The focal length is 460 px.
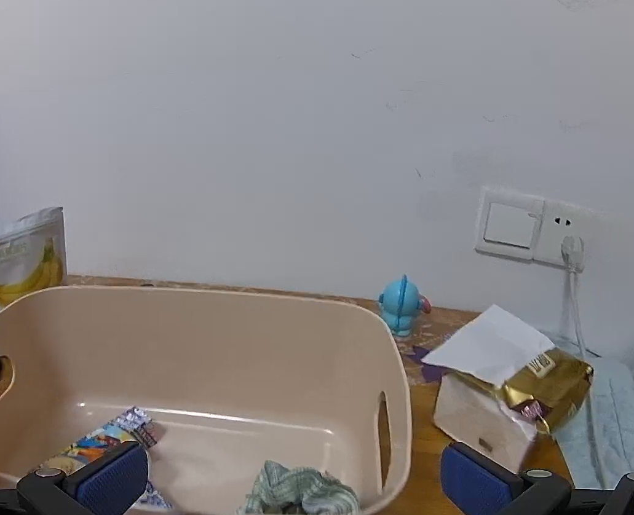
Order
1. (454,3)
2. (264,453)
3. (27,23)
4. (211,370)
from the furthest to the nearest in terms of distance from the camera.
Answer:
1. (27,23)
2. (454,3)
3. (211,370)
4. (264,453)

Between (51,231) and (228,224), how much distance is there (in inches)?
9.44

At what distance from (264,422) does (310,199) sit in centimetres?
32.0

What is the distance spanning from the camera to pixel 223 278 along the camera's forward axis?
0.65 metres

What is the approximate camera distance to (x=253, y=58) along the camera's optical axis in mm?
546

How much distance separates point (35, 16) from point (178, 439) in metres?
0.64

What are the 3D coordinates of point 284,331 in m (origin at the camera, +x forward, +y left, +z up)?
(0.347, 0.025, -0.056)

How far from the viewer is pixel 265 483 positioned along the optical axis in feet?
0.84

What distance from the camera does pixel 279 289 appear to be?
0.64 metres

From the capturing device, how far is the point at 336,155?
57.9 cm

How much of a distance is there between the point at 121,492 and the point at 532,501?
0.10 meters

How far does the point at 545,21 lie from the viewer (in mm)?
487

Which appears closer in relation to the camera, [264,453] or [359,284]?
[264,453]

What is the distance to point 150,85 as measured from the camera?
0.56 metres

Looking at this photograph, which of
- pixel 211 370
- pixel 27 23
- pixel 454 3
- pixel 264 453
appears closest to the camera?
pixel 264 453

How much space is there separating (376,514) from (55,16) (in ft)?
2.38

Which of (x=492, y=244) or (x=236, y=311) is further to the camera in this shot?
(x=492, y=244)

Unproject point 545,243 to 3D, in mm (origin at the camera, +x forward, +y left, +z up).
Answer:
(580, -314, 30)

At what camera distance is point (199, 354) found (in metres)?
0.36

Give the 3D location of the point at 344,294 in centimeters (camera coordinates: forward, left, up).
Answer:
(63.8, -3.8, -5.2)

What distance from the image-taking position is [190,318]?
0.35 meters

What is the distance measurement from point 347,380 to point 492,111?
0.40 meters
